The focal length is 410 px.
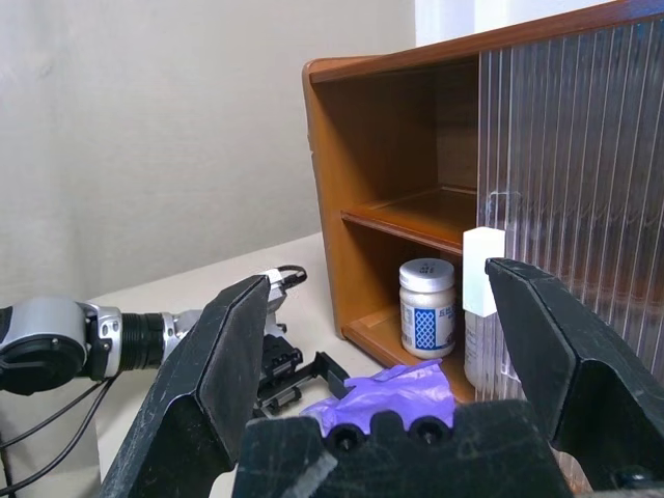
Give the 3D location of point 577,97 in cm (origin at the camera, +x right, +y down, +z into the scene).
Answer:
(12.5, -7.6, 20.1)

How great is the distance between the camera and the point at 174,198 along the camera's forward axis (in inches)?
27.85

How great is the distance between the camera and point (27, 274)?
62.3 centimetres

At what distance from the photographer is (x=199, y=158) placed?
0.71 metres

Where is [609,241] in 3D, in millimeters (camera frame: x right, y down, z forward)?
(146, -4, 208)

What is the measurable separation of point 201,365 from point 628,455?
0.226ft

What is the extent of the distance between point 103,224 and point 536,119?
65.5cm

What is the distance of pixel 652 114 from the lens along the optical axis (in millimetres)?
184

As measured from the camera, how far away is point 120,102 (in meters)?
0.63

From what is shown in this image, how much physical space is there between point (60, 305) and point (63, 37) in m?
0.47

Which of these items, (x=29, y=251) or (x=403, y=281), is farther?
(x=29, y=251)

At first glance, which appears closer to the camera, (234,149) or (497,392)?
(497,392)

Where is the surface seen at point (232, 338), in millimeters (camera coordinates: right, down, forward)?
(-19, 18, 82)

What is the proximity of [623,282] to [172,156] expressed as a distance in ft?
2.16

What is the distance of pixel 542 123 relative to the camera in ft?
0.71

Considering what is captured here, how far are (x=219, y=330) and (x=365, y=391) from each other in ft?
0.68

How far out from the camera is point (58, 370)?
290 mm

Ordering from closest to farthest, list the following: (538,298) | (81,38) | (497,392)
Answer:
(538,298)
(497,392)
(81,38)

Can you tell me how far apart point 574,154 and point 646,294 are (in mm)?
80

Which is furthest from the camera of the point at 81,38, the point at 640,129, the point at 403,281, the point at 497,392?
the point at 81,38

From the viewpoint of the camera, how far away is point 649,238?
0.646 ft

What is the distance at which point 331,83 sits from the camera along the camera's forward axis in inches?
14.68

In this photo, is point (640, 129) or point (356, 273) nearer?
point (640, 129)
